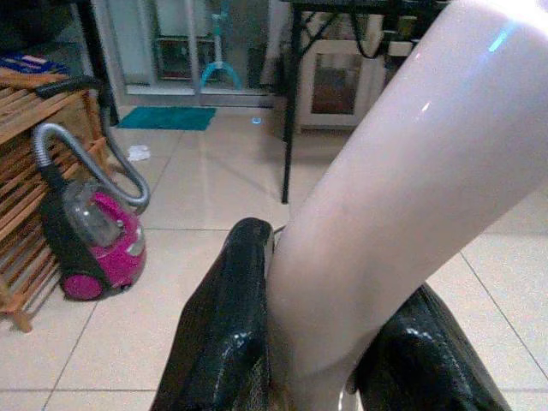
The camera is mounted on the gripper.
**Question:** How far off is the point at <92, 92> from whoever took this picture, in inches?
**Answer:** Close to 40.4 in.

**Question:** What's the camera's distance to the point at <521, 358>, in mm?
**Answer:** 748 mm or so.

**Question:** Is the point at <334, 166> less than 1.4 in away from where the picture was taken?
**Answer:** No.

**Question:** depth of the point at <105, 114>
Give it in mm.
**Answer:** Approximately 1114 mm.

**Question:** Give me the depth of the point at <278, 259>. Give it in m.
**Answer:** 0.064 m.

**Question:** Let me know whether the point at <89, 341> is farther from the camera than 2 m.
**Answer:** No.

